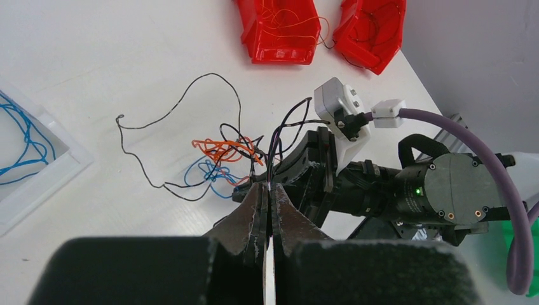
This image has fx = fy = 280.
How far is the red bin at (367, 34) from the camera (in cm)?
57.3
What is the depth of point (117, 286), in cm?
3.0
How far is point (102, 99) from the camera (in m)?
0.38
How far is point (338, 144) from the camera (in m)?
0.26
